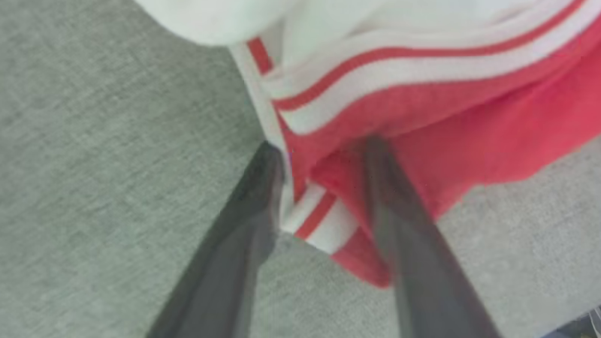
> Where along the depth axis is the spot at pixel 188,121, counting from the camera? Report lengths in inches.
about 4 in
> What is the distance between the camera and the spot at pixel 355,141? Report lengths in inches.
about 4 in
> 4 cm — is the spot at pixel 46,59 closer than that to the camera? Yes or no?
no
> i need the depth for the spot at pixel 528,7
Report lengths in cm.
about 8 cm
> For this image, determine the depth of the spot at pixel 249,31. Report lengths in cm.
about 8 cm
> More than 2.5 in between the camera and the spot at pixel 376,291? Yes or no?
yes
